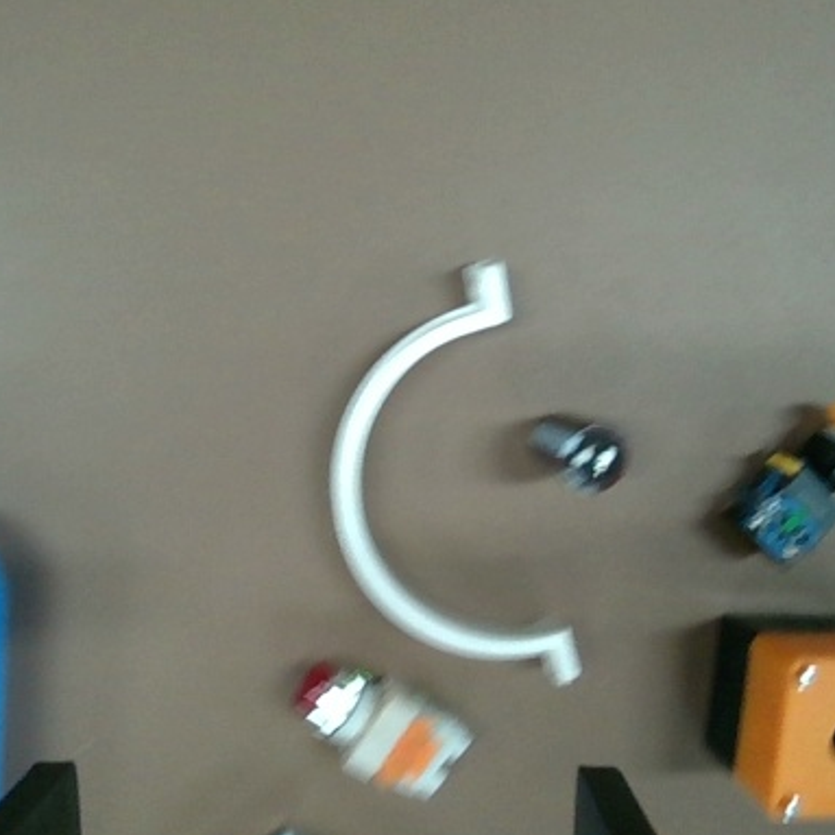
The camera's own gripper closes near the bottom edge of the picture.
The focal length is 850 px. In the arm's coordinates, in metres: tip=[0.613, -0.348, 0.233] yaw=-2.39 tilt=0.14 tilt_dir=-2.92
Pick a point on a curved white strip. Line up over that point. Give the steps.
Curved white strip: at (413, 615)
Going straight down, the gripper lands at: (297, 547)
Gap right in the picture ~ 0.051 m
Gap up in the picture ~ -0.029 m
Picture right, in the arm's axes = (cos(yaw), sin(yaw)) = (cos(-2.39), sin(-2.39)) = (-0.731, -0.683)
Picture up, in the arm's axes = (-sin(yaw), cos(yaw)) = (0.683, -0.731)
Move = gap right * picture right + gap up * picture up = 0.051 * (-0.731, -0.683) + (-0.029) * (0.683, -0.731) = (-0.057, -0.014) m
Goal = tip + move = (0.613, -0.348) + (-0.057, -0.014) = (0.556, -0.362) m
Length of the move = sqrt((-0.057)**2 + (-0.014)**2) = 0.059 m
Lined up already (within 0.02 m)? 0.059 >= 0.02, so no
